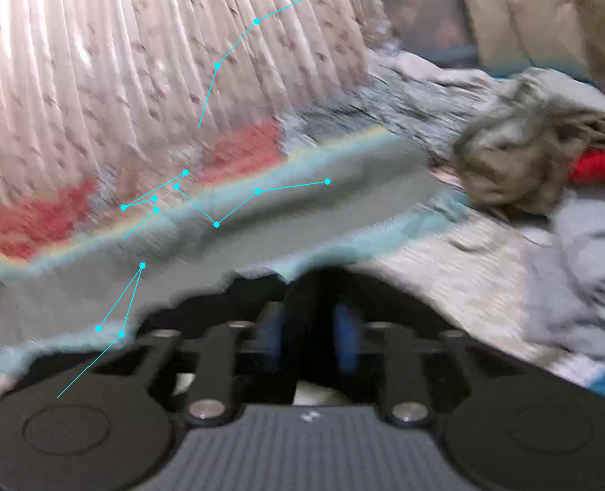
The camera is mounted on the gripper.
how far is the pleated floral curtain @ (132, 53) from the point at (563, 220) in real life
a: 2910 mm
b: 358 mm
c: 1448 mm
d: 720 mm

c

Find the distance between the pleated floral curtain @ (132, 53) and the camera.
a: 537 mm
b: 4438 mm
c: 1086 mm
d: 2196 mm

c

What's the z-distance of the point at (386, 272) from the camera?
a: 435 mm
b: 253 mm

a

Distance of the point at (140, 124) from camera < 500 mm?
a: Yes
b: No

b

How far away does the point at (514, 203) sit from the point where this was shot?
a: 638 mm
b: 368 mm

b

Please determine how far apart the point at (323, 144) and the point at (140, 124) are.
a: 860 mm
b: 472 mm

a

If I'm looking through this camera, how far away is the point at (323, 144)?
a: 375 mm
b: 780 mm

b

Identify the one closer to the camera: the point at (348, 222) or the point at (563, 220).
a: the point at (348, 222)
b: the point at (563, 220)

b

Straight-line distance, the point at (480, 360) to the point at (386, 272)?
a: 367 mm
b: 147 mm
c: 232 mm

a

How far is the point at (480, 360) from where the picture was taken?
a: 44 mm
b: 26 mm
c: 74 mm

c

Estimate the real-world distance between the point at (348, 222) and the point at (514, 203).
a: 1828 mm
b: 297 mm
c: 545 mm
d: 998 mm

b

